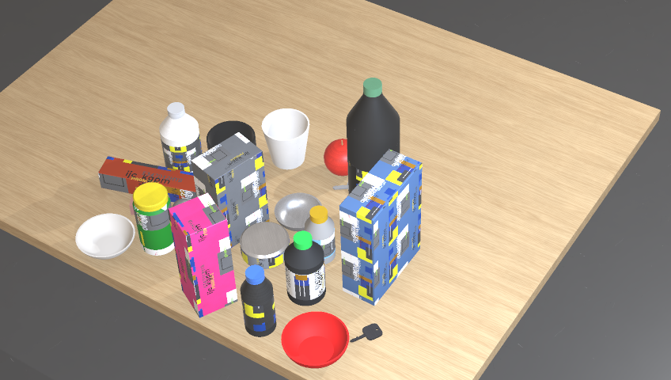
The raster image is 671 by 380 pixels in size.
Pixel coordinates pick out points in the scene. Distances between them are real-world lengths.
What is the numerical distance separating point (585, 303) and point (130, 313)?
108.3 centimetres

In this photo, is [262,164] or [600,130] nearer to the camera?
[262,164]

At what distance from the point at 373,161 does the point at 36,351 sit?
49.72 inches

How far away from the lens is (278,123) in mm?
2390

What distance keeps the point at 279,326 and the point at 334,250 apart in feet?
0.569

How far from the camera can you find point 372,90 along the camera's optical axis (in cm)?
206.6

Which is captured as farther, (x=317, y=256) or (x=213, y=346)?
(x=213, y=346)

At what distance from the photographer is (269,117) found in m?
2.370

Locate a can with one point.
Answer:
(264, 245)

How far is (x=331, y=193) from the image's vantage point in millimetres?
2342

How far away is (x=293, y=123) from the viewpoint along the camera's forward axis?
2393 mm

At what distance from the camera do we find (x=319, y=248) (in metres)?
2.115

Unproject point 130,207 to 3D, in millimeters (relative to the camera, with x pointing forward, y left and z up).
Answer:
(2308, 362, -32)

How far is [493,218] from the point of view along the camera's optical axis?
7.501 ft

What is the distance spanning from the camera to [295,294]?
2147 mm

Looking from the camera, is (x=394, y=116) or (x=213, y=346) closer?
(x=394, y=116)

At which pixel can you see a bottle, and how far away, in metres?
(305, 270), 2.097 metres

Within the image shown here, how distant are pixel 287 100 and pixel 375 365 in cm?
65.4

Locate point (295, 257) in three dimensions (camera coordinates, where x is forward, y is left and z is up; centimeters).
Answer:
(209.6, 6.4, -10.9)
